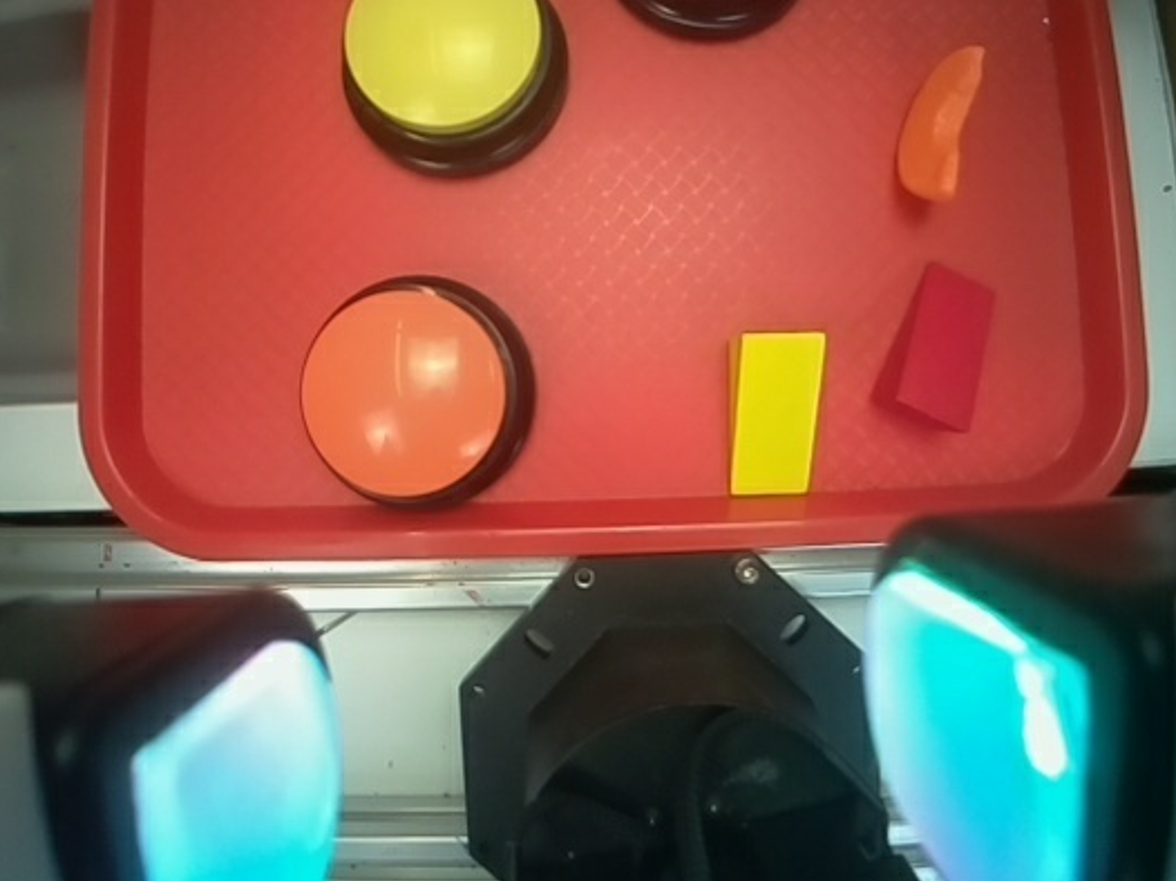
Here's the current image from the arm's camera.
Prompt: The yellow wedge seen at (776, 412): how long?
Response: 62 mm

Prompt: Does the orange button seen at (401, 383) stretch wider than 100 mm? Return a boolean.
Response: false

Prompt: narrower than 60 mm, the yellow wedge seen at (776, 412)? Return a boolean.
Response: true

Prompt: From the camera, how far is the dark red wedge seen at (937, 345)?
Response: 284 mm

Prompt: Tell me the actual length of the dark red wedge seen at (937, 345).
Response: 59 mm

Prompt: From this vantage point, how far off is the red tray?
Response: 294 mm

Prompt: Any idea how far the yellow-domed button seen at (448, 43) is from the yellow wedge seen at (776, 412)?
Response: 183 mm

